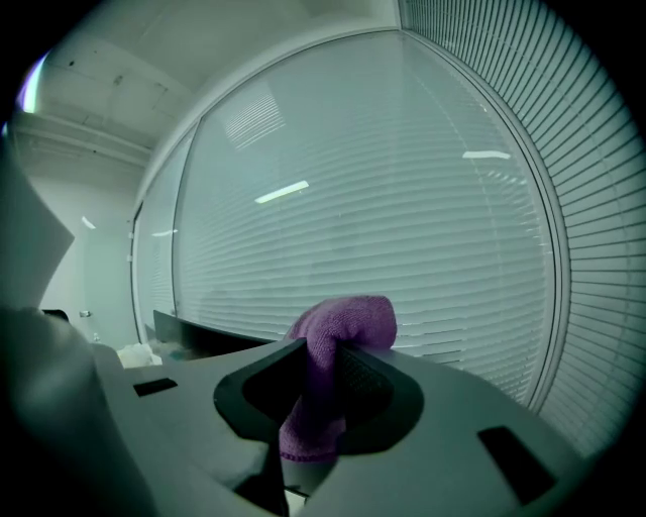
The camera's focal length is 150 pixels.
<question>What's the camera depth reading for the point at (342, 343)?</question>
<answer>approximately 9.6 centimetres</answer>
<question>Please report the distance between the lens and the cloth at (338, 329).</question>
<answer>approximately 9.6 centimetres</answer>
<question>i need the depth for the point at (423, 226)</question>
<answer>approximately 23.4 centimetres</answer>
